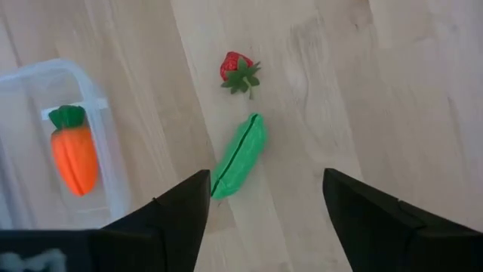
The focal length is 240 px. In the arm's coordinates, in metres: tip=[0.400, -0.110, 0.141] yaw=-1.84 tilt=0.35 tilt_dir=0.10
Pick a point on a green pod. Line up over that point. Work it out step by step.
Green pod: pixel (239, 156)
Going straight down, the gripper lands at: (272, 149)
Error right in the image ≈ -0.030 m
Error up in the image ≈ -0.004 m
Image right, in the arm's axes = (cos(yaw), sin(yaw)) = (cos(-1.84), sin(-1.84)) = (-0.266, -0.964)
Image up, in the arm's axes = (-sin(yaw), cos(yaw)) = (0.964, -0.266)
Move = error right × image right + error up × image up = -0.030 × (-0.266, -0.964) + (-0.004) × (0.964, -0.266) = (0.004, 0.030) m
Goal = tip + move = (0.400, -0.110) + (0.004, 0.030) = (0.404, -0.080) m
Length of the move = √(0.004² + 0.030²) = 0.030 m
Lined up before moving (within 0.02 m)? 0.030 ≥ 0.02, so no
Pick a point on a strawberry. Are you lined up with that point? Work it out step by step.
Strawberry: pixel (237, 71)
Going straight down, the gripper lands at: (272, 149)
Error right in the image ≈ -0.032 m
Error up in the image ≈ 0.076 m
Image right, in the arm's axes = (cos(yaw), sin(yaw)) = (cos(-1.84), sin(-1.84)) = (-0.266, -0.964)
Image up, in the arm's axes = (-sin(yaw), cos(yaw)) = (0.964, -0.266)
Move = error right × image right + error up × image up = -0.032 × (-0.266, -0.964) + 0.076 × (0.964, -0.266) = (0.082, 0.011) m
Goal = tip + move = (0.400, -0.110) + (0.082, 0.011) = (0.482, -0.099) m
Length of the move = √(0.082² + 0.011²) = 0.083 m
Lined up (within 0.02 m)? 0.083 ≥ 0.02, so no
